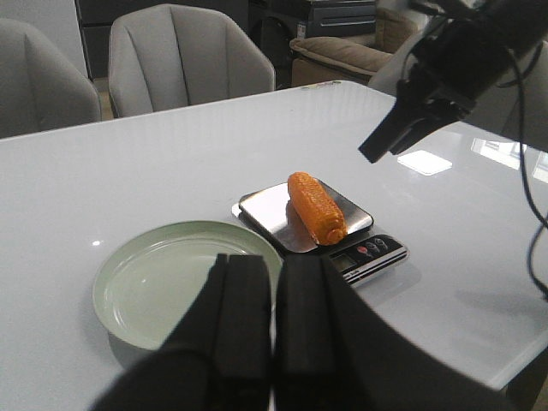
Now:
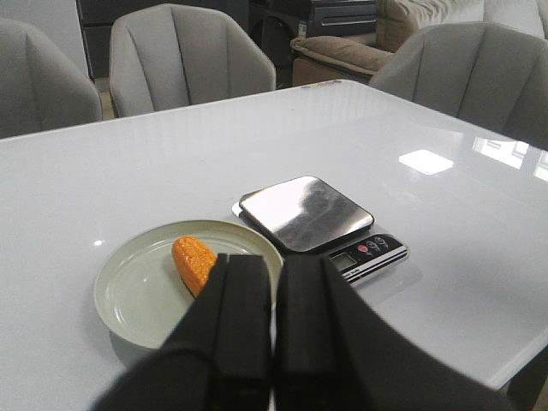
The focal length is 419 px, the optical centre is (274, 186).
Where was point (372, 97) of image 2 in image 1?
[370, 97]
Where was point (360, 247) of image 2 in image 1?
[359, 249]
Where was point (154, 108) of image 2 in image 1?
[153, 108]
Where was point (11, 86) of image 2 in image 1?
[10, 85]
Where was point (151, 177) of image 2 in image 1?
[150, 178]
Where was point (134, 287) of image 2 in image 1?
[133, 288]
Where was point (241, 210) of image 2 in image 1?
[241, 211]
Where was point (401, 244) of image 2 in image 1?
[400, 245]
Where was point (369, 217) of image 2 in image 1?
[368, 218]
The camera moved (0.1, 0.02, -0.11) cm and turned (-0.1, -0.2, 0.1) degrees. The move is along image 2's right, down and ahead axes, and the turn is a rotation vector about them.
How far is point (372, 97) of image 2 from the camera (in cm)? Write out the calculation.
In image 1: (370, 97)
Lens distortion: small
Without the rotation = (370, 97) rotated by (0.1, 0.2, -0.1) degrees = (371, 96)
Shift in x = 371 - 372 = -1 px, too small to triangulate
Depth by eye ~ 107.3 cm
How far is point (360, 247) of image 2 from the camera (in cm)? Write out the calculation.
In image 1: (359, 249)
Lens distortion: small
Without the rotation = (359, 249) rotated by (0.1, 0.2, -0.1) degrees = (361, 248)
Shift in x = 361 - 360 = 1 px, too small to triangulate
Depth by eye ~ 50.6 cm
